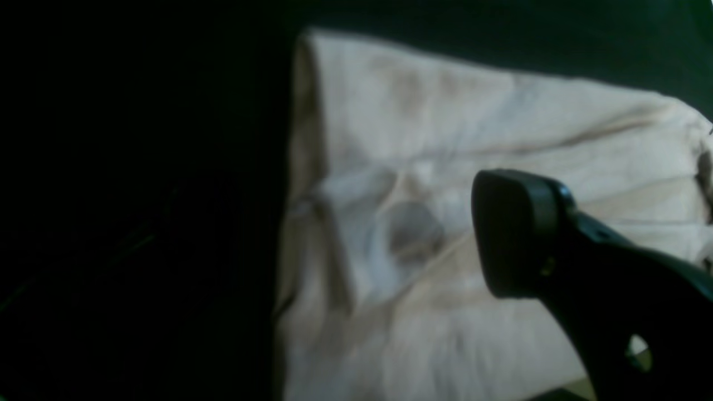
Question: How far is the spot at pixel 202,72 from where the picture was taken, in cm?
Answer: About 11.1 cm from the camera.

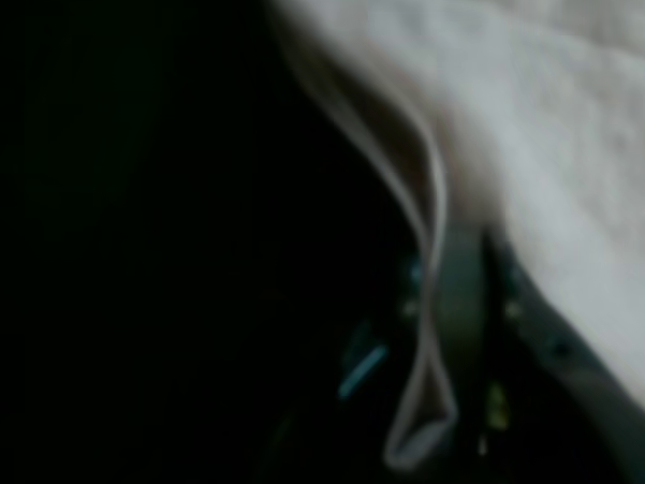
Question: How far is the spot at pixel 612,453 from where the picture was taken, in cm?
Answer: About 5.9 cm from the camera.

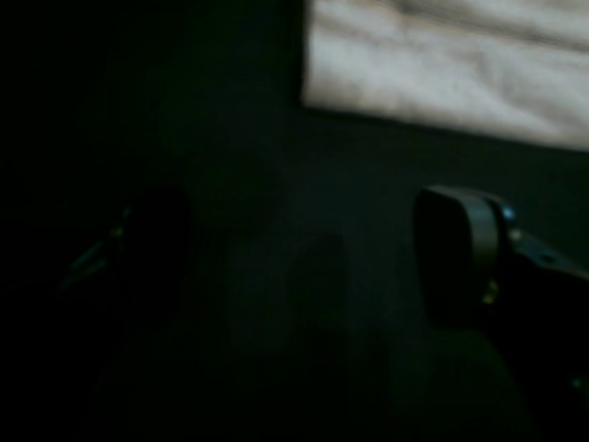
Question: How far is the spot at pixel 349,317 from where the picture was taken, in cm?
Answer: About 15.7 cm from the camera.

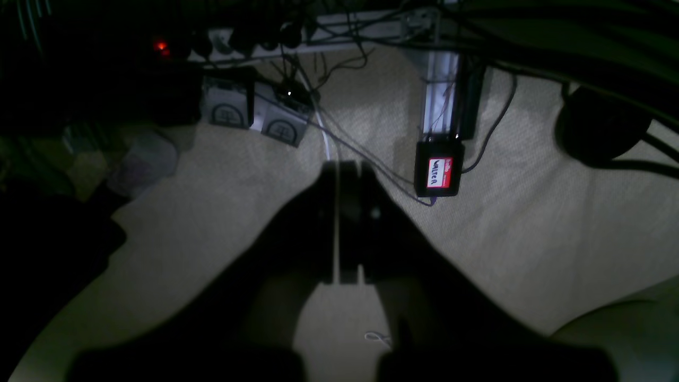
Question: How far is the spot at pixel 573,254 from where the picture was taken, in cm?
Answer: About 77.4 cm from the camera.

